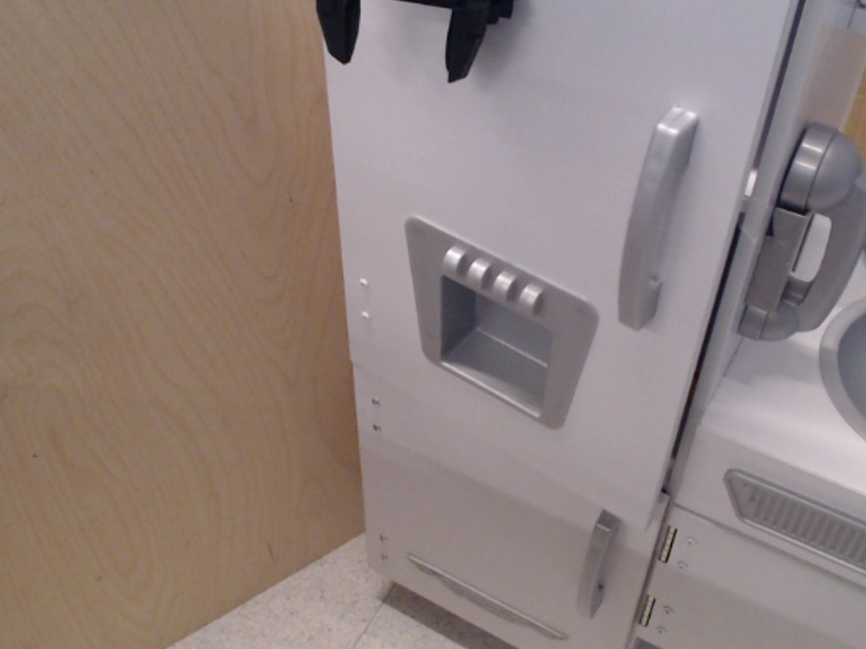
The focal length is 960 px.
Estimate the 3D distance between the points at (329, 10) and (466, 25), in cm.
6.4
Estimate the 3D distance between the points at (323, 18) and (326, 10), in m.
0.006
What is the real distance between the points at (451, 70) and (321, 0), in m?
0.07
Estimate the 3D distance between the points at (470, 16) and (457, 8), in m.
0.008
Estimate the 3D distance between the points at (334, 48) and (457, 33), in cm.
6.3
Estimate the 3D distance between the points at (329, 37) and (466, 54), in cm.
6.7
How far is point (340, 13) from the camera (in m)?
0.45
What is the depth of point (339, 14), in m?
0.45
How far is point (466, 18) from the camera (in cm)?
44.1
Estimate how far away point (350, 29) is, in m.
0.47
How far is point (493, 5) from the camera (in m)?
0.45
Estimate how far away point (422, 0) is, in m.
0.45
